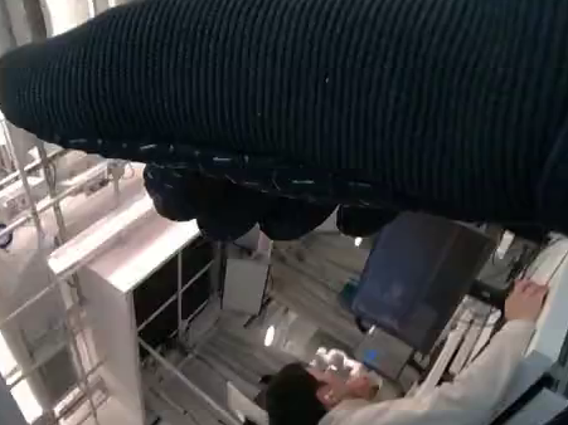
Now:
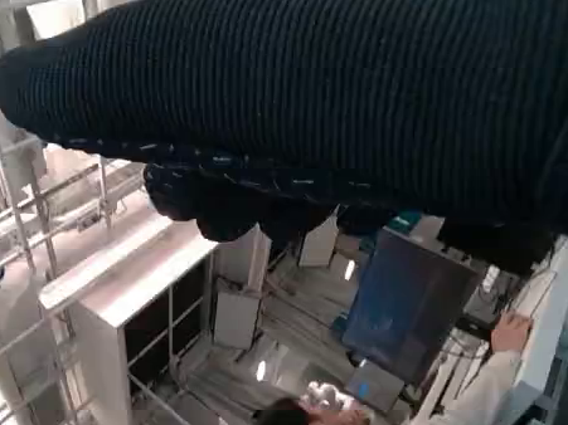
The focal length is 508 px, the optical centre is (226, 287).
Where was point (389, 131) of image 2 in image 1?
on the gripper
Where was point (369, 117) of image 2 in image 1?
on the gripper
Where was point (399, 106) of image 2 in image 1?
on the gripper
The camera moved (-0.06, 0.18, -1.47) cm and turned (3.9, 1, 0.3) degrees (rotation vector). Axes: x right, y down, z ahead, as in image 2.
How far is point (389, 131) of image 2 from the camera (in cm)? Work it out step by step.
Match in image 1: it moves with the camera, so can't triangulate
Depth by eye ≈ 6.3 cm
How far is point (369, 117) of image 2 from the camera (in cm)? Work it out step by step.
Match in image 1: it moves with the camera, so can't triangulate
Depth by eye ≈ 6.4 cm
